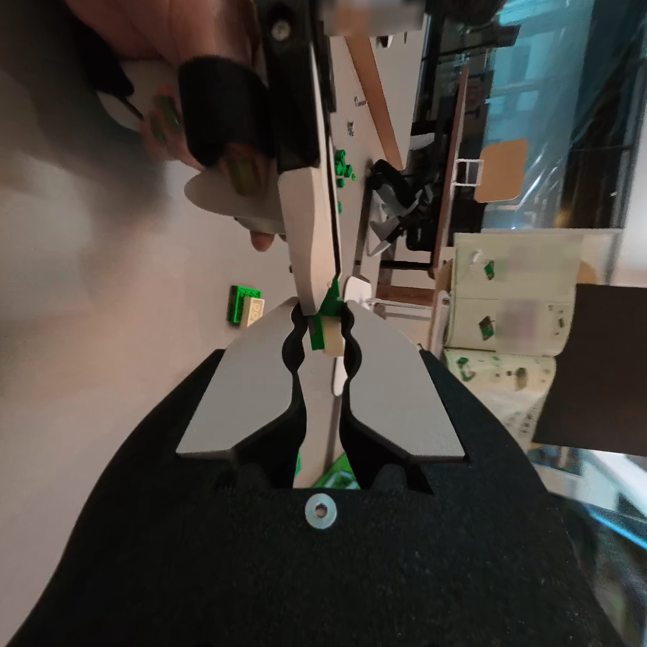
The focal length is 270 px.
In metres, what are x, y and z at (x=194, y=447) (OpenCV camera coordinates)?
(-0.030, 0.029, 0.064)

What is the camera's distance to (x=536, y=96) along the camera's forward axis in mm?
3430

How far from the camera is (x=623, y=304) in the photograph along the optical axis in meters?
0.41

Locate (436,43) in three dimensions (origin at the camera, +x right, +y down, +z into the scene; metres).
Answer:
(1.562, -3.872, 3.751)

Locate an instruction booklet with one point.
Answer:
(507, 315)

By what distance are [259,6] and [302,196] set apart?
0.165 ft

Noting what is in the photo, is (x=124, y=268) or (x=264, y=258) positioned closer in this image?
(x=124, y=268)

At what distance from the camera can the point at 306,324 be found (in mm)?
128

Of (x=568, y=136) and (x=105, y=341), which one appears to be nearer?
(x=105, y=341)

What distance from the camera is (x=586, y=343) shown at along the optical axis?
0.43 m

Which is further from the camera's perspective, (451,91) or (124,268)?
(451,91)

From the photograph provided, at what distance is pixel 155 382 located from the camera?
18.5 centimetres

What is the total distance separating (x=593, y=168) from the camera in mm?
3138

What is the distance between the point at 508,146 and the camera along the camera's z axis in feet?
5.19

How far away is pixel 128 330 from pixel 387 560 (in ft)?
0.59

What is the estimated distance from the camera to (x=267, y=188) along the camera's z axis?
10.4 cm

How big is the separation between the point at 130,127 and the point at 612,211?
455.7 cm

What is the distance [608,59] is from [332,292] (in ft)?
17.53
